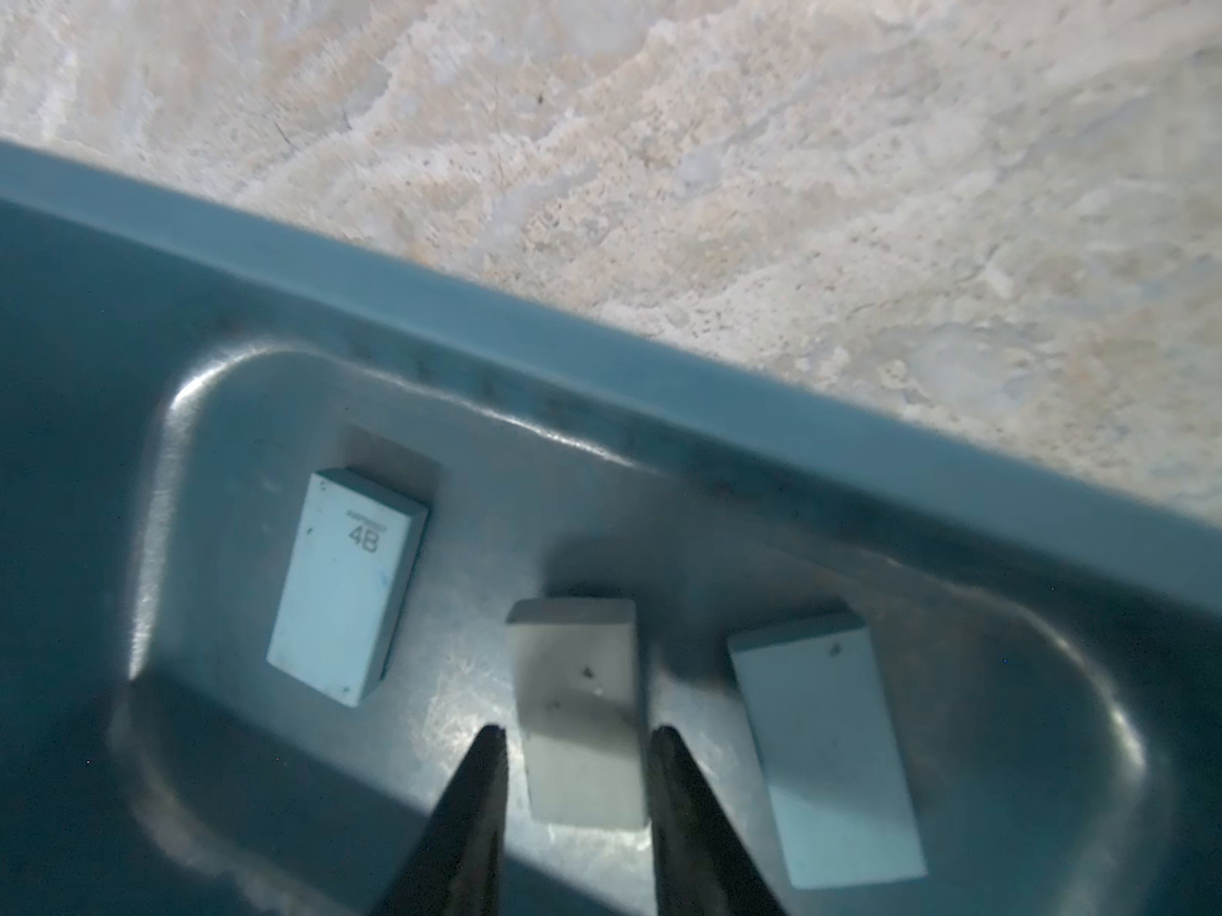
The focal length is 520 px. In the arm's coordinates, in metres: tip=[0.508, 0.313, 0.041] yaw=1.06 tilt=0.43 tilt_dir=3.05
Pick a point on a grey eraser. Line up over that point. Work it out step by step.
Grey eraser: pixel (575, 679)
Going straight down, the gripper lands at: (593, 730)
Gap right in the image ≈ -0.003 m
Gap up in the image ≈ 0.010 m
Image right, in the arm's axes = (cos(yaw), sin(yaw)) = (cos(1.06), sin(1.06)) = (0.489, 0.872)
Image up, in the arm's axes = (-sin(yaw), cos(yaw)) = (-0.872, 0.489)
Move = gap right × image right + gap up × image up = -0.003 × (0.489, 0.872) + 0.010 × (-0.872, 0.489) = (-0.010, 0.002) m
Goal = tip + move = (0.508, 0.313) + (-0.010, 0.002) = (0.498, 0.315) m
Distance to move = √((-0.010)² + 0.002²) = 0.010 m
Already lined up (within 0.02 m)? 0.010 < 0.02, so yes
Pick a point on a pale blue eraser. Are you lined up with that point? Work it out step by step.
Pale blue eraser: pixel (344, 586)
Going straight down, the gripper lands at: (593, 730)
Gap right in the image ≈ -0.054 m
Gap up in the image ≈ 0.025 m
Image right, in the arm's axes = (cos(yaw), sin(yaw)) = (cos(1.06), sin(1.06)) = (0.489, 0.872)
Image up, in the arm's axes = (-sin(yaw), cos(yaw)) = (-0.872, 0.489)
Move = gap right × image right + gap up × image up = -0.054 × (0.489, 0.872) + 0.025 × (-0.872, 0.489) = (-0.048, -0.035) m
Goal = tip + move = (0.508, 0.313) + (-0.048, -0.035) = (0.460, 0.278) m
Distance to move = √((-0.048)² + (-0.035)²) = 0.059 m
Lined up (within 0.02 m)? 0.059 ≥ 0.02, so no
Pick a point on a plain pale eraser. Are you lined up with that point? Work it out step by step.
Plain pale eraser: pixel (829, 749)
Going straight down, the gripper lands at: (593, 730)
Gap right in the image ≈ 0.044 m
Gap up in the image ≈ 0.002 m
Image right, in the arm's axes = (cos(yaw), sin(yaw)) = (cos(1.06), sin(1.06)) = (0.489, 0.872)
Image up, in the arm's axes = (-sin(yaw), cos(yaw)) = (-0.872, 0.489)
Move = gap right × image right + gap up × image up = 0.044 × (0.489, 0.872) + 0.002 × (-0.872, 0.489) = (0.020, 0.039) m
Goal = tip + move = (0.508, 0.313) + (0.020, 0.039) = (0.528, 0.352) m
Distance to move = √(0.020² + 0.039²) = 0.044 m
Lined up (within 0.02 m)? 0.044 ≥ 0.02, so no
